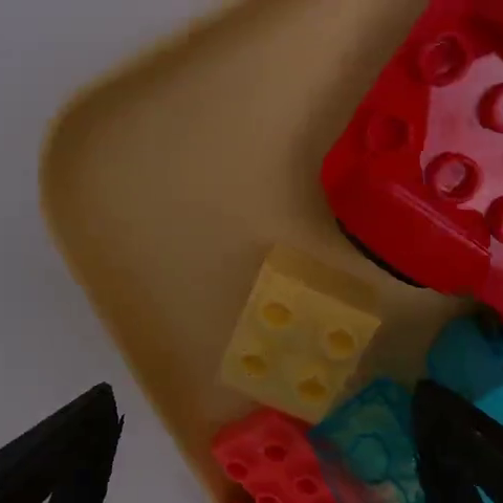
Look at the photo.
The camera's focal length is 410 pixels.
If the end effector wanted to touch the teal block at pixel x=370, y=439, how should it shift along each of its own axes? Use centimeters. right by 3.1 cm, then down by 3.0 cm, then forward by 1.5 cm
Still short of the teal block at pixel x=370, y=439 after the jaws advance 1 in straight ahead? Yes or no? no
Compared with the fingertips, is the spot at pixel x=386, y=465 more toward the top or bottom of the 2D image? bottom
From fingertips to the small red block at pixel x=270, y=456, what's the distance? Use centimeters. approximately 4.9 cm
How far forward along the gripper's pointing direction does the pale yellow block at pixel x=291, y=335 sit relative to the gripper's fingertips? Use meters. approximately 0.019 m
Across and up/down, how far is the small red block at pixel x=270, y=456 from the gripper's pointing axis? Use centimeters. right by 0.2 cm, then down by 4.5 cm
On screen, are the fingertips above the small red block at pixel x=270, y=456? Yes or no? yes
